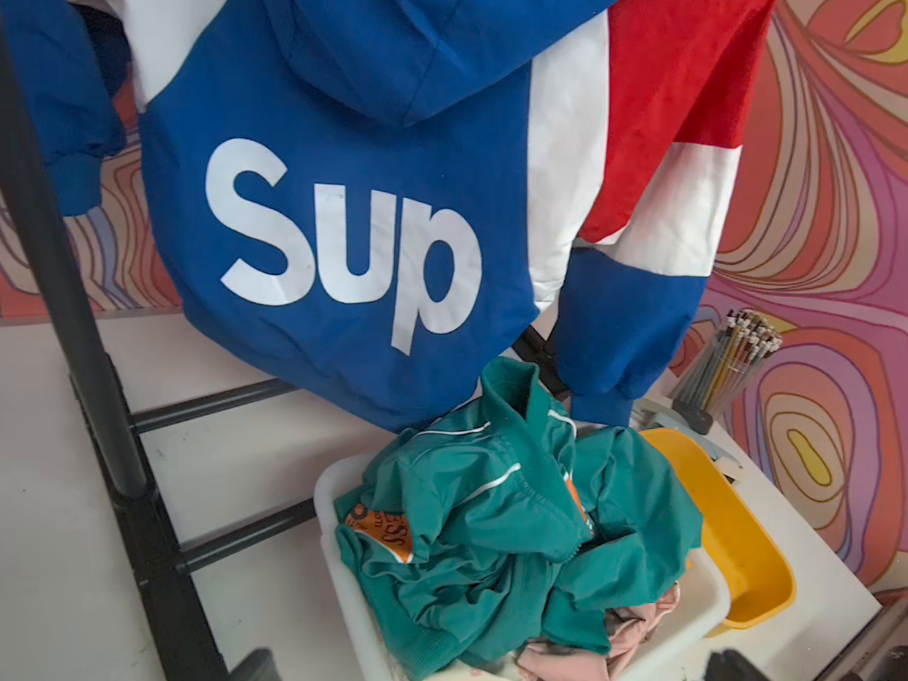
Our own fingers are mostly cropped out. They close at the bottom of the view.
Teleop check — nudging the hand 4 inches forward, would it still be short of the teal jacket @ 511,529?
1. Yes
2. No
1. Yes
Is the teal jacket @ 511,529 leftward or rightward of the gripper?
1. right
2. left
1. right
